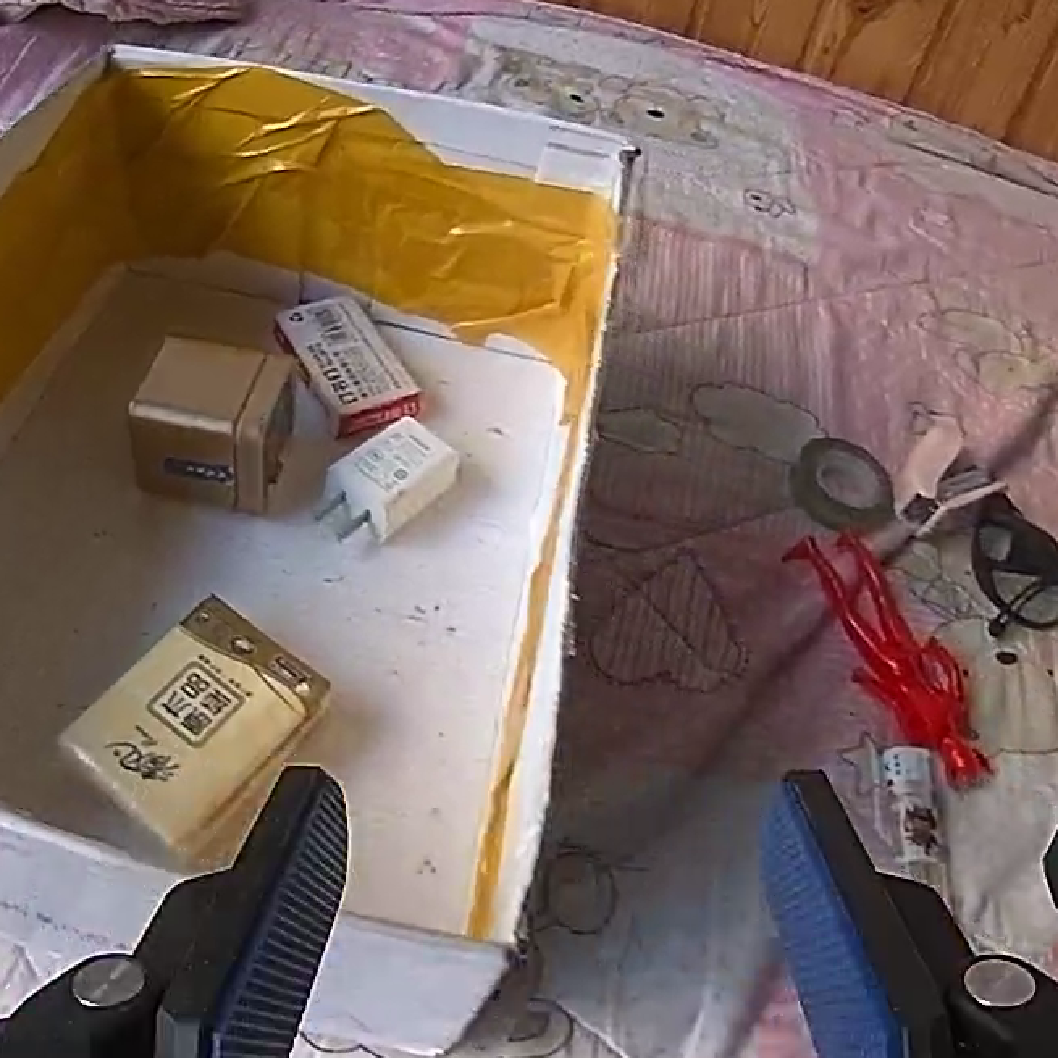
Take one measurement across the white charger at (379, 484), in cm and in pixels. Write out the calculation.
Actual span ≈ 5.4 cm
Edge pixels: (332, 525), (438, 436)
Span in the image = sqrt((438 - 332)^2 + (525 - 436)^2) = 138 px
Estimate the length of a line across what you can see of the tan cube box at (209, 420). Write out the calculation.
Actual span ≈ 6.0 cm
Edge pixels: (193, 501), (225, 342)
Span in the image = sqrt((225 - 193)^2 + (501 - 342)^2) = 162 px
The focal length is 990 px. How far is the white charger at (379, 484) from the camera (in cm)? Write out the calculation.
Depth = focal length * actual span / span in the image = 990 * 5.4 / 138 = 38.7 cm
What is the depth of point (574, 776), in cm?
32.8
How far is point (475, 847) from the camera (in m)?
0.305
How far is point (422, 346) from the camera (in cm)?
44.4
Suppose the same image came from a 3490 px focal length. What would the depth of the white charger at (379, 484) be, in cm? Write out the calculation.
Depth = focal length * actual span / span in the image = 3490 * 5.4 / 138 = 136.6 cm
